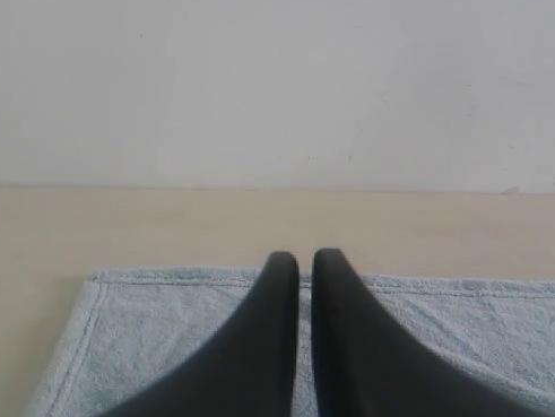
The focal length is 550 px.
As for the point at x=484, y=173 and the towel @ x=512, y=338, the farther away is the point at x=484, y=173.
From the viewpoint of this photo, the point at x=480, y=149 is 71.2 centimeters away.
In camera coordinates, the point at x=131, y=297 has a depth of 49.0 centimeters.
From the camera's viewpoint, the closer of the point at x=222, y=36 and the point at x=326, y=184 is the point at x=222, y=36.
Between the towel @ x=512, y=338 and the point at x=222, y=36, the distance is 43.5 centimeters.
